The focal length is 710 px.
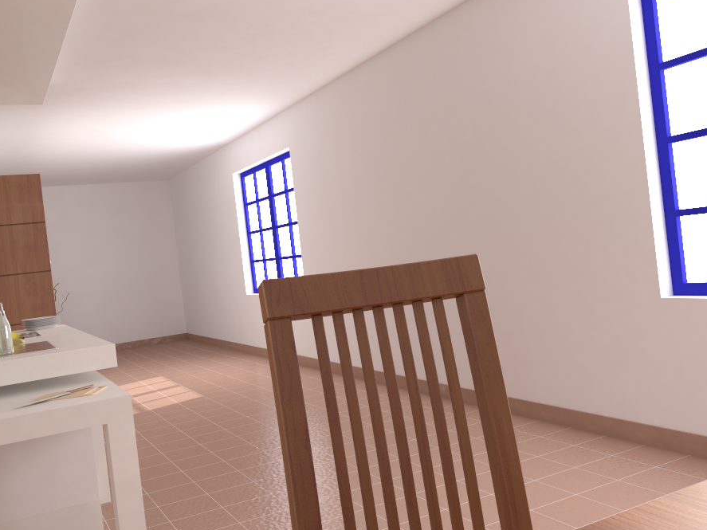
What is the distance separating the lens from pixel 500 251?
4229 millimetres

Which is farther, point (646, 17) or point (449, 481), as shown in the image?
point (646, 17)

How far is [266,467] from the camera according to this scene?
3727 mm

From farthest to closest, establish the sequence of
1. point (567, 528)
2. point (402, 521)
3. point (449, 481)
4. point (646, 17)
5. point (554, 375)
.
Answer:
point (554, 375) > point (646, 17) > point (402, 521) > point (567, 528) > point (449, 481)

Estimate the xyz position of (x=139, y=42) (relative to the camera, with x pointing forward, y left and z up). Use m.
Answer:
(4.28, 1.31, 1.36)

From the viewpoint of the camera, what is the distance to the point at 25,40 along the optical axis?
361cm

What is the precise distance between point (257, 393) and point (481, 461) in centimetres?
277

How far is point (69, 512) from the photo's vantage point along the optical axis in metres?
2.95

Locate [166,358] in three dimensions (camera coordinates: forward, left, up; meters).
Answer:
(8.85, 2.35, -1.17)

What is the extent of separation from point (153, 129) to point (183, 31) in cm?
292

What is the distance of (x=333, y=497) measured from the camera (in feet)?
10.4

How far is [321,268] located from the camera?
6431 mm

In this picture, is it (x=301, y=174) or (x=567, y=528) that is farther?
(x=301, y=174)

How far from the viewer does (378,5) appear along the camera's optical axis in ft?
13.6

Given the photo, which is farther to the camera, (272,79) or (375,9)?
(272,79)

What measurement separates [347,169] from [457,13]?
5.83 feet

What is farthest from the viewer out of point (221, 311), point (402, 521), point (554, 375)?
point (221, 311)

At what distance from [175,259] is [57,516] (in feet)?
27.0

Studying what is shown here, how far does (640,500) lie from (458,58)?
2754 mm

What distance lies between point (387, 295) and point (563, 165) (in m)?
2.95

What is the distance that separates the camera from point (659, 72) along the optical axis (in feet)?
10.7

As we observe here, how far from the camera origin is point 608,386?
3621 millimetres

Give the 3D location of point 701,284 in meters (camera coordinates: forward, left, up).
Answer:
(3.20, -1.55, -0.09)
